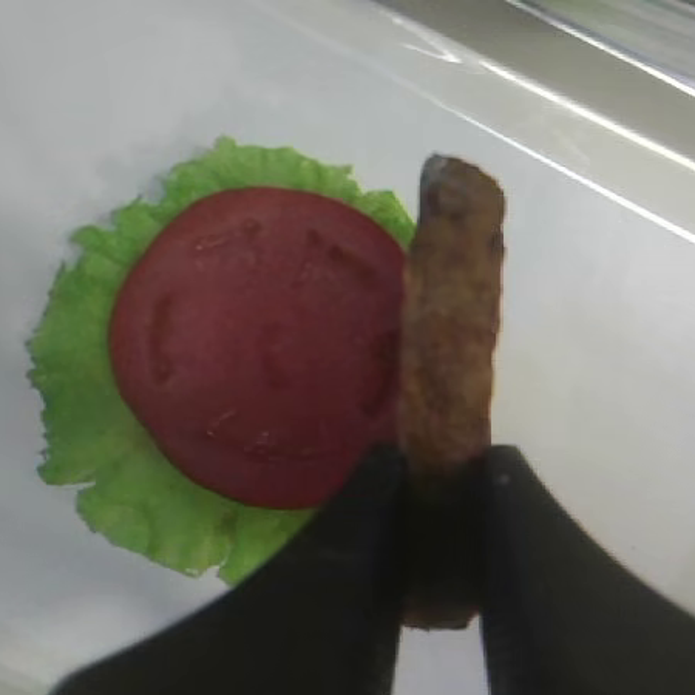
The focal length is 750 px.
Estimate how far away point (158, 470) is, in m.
0.211
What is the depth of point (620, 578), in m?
0.079
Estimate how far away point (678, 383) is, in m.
0.233
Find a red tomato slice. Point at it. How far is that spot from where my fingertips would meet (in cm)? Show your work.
Where the fingertips would meet: pixel (443, 501), depth ≈ 12.2 cm
Red tomato slice: pixel (254, 331), depth ≈ 20.0 cm
Ahead = object depth - fingertip depth = 20.0 - 12.2 = 7.8 cm
Right of the fingertips ≈ -5.1 cm
Down from the fingertips ≈ -2.9 cm
Distance = sqrt(ahead^2 + right^2 + down^2) = sqrt(7.8^2 + (-5.1)^2 + (-2.9)^2) = 9.8 cm
